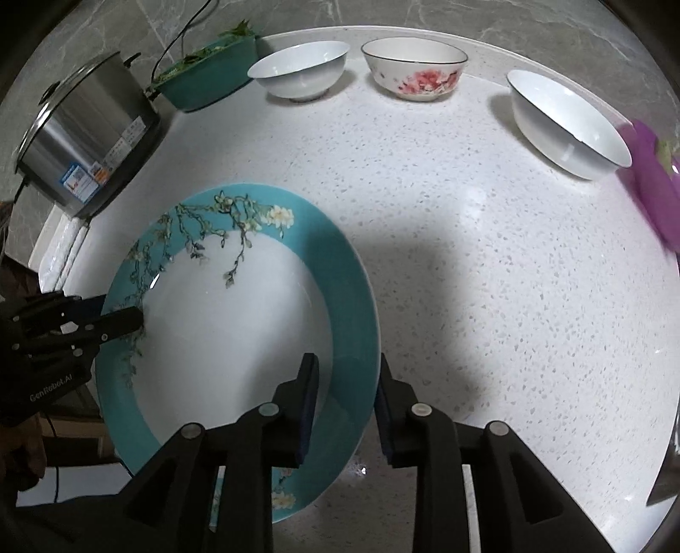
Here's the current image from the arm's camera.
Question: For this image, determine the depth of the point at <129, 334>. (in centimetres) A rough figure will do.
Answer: 17 cm

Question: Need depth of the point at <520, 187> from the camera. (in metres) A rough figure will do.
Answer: 0.16 m

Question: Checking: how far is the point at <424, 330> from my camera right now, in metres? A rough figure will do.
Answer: 0.14 m

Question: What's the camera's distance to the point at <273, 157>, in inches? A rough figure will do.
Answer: 8 in

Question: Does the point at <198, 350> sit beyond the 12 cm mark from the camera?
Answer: yes

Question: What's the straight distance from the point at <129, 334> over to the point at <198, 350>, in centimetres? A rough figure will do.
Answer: 8 cm

